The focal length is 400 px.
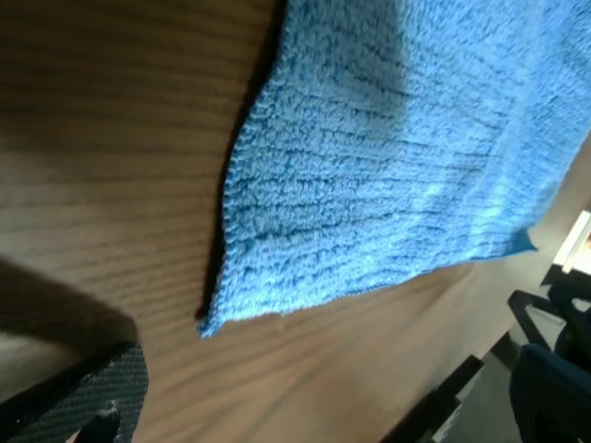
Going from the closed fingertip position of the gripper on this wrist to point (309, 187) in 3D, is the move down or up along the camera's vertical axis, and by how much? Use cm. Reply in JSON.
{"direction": "up", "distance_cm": 4.4}

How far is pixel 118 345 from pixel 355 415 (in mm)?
230

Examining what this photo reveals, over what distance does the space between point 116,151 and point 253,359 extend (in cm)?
9.5

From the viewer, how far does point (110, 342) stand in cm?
9.6

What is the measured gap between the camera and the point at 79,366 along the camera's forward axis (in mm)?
80

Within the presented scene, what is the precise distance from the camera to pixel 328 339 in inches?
7.22

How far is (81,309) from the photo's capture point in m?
0.086

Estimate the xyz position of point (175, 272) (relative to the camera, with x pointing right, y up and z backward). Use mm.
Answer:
(-29, -12, -100)

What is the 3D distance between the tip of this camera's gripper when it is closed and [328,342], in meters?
0.094

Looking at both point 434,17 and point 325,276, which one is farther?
point 325,276

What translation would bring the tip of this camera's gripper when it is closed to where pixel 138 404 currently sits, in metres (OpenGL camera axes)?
(-0.043, -0.010, -0.002)

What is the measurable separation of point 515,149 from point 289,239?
178 mm

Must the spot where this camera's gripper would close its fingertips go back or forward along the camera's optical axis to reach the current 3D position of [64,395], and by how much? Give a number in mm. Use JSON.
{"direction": "back", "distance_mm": 24}

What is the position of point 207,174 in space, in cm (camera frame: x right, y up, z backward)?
(-2.0, 1.1, -9.2)

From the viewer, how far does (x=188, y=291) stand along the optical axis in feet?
0.347

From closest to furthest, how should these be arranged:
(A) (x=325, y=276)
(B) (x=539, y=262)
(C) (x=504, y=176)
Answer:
(A) (x=325, y=276)
(C) (x=504, y=176)
(B) (x=539, y=262)

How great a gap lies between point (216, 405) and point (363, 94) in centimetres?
11.5

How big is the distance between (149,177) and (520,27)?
16.1cm

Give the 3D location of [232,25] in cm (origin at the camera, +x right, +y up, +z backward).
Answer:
(-1.2, 3.8, -7.8)

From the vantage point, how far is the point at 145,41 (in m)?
0.069

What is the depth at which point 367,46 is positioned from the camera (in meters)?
0.106

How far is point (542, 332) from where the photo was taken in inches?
12.35

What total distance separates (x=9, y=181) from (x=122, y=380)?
1.89 inches

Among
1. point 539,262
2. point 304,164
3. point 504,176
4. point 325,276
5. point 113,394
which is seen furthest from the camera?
point 539,262

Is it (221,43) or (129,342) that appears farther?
(129,342)

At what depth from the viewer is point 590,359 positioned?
0.239 m

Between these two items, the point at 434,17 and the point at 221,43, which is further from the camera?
the point at 434,17
